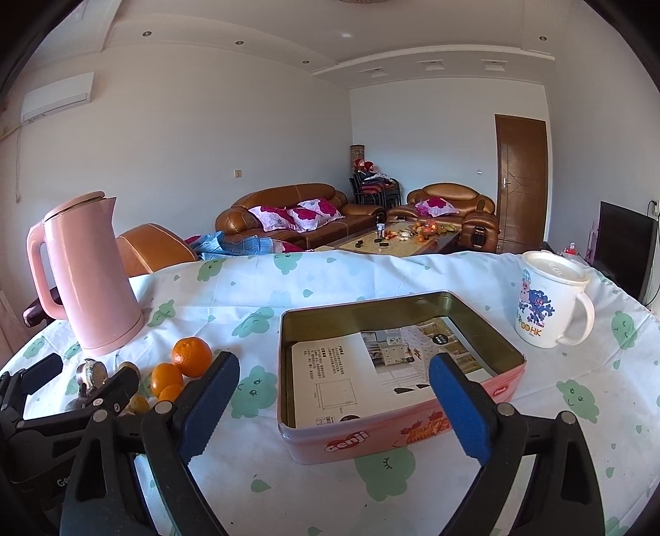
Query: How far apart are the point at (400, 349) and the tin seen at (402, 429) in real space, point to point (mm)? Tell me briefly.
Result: Looks like 124 millimeters.
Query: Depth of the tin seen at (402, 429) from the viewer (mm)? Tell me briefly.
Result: Roughly 146 millimeters.
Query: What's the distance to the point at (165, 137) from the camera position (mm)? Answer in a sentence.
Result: Its depth is about 1796 millimeters.
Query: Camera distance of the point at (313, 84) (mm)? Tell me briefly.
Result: Close to 3143 millimeters.
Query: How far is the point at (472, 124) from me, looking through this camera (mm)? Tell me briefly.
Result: Depth: 3015 millimeters.
